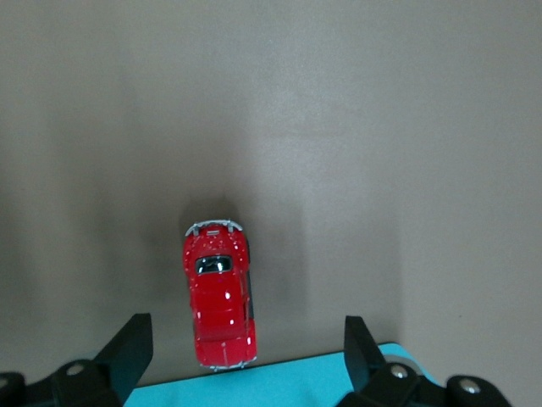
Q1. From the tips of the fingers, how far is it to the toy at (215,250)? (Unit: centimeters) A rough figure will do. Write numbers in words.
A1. seven centimetres

